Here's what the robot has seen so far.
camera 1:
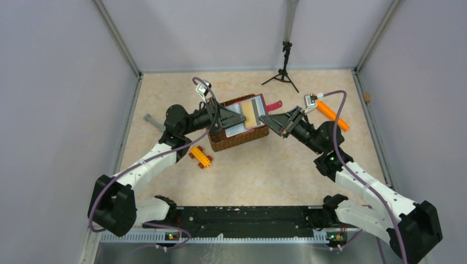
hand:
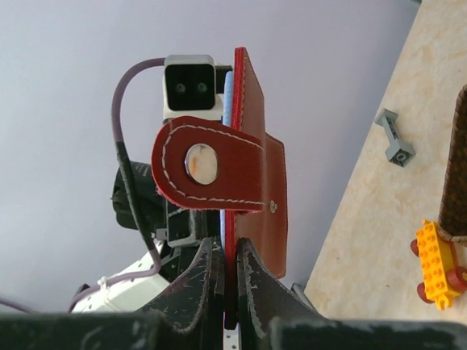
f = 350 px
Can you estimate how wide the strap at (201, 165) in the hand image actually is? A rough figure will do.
about 3 centimetres

